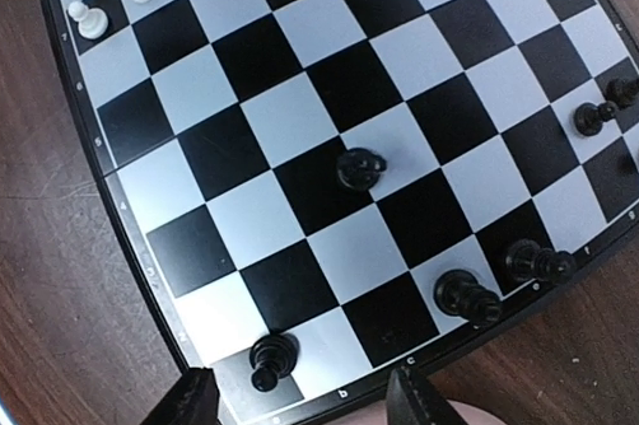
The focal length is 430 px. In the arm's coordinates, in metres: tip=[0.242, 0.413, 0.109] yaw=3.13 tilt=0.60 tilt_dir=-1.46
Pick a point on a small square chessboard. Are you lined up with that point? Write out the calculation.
Small square chessboard: at (425, 27)
Spot straight below the gripper: (317, 328)
Error right in the image: about 0.052 m
Error up in the image: about 0.129 m
Image right, in the arm's axes = (cos(yaw), sin(yaw)) = (cos(3.13), sin(3.13)) = (-1.000, 0.012)
Image up, in the arm's axes = (-sin(yaw), cos(yaw)) = (-0.012, -1.000)
Move = error right * image right + error up * image up = 0.052 * (-1.000, 0.012) + 0.129 * (-0.012, -1.000) = (-0.054, -0.128) m
Target = tip + move = (0.242, 0.413) + (-0.054, -0.128) = (0.188, 0.285) m
Distance to move = sqrt((-0.054)^2 + (-0.128)^2) = 0.139 m
Lined up (within 0.02 m)? 0.139 >= 0.02, so no
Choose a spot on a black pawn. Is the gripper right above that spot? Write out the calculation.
Black pawn: at (460, 297)
Spot straight below the gripper: (317, 328)
Error right in the image: about 0.053 m
Error up in the image: about 0.014 m
Image right, in the arm's axes = (cos(yaw), sin(yaw)) = (cos(3.13), sin(3.13)) = (-1.000, 0.012)
Image up, in the arm's axes = (-sin(yaw), cos(yaw)) = (-0.012, -1.000)
Move = error right * image right + error up * image up = 0.053 * (-1.000, 0.012) + 0.014 * (-0.012, -1.000) = (-0.053, -0.013) m
Target = tip + move = (0.242, 0.413) + (-0.053, -0.013) = (0.189, 0.400) m
Distance to move = sqrt((-0.053)^2 + (-0.013)^2) = 0.055 m
Lined up (within 0.02 m)? 0.055 >= 0.02, so no
